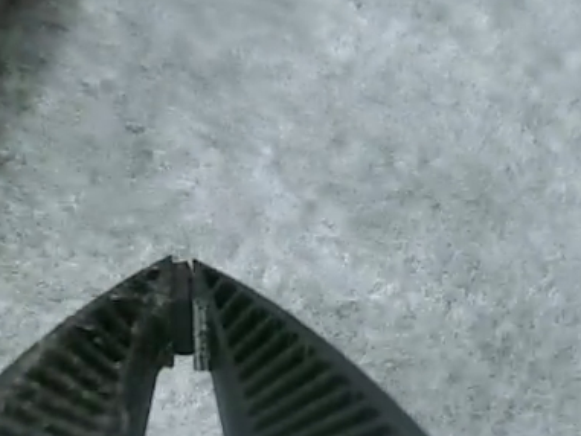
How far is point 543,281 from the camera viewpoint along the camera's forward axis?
0.584 feet

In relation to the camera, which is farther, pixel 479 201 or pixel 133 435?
pixel 479 201

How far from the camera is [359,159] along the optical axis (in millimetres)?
159

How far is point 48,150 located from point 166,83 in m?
0.031

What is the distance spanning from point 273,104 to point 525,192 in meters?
0.063

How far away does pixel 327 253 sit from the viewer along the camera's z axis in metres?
0.169

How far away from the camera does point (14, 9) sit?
13.9 cm

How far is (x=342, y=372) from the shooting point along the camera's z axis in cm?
10.3

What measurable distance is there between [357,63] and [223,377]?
76 millimetres

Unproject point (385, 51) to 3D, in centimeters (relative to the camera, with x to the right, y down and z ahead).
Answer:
(2.0, -3.6, 15.0)

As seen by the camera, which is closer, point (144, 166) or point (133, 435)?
point (133, 435)

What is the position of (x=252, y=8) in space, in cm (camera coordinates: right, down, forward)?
(-0.8, -4.4, 14.3)

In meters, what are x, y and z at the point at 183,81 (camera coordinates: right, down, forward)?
(-0.023, -0.030, 0.148)

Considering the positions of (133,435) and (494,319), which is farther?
(494,319)

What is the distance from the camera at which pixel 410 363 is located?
18.5 cm

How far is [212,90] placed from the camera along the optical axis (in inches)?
5.87

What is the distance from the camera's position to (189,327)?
0.411 ft

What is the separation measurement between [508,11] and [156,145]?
0.266 ft

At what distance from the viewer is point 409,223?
16.7 centimetres

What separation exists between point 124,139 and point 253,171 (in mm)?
30
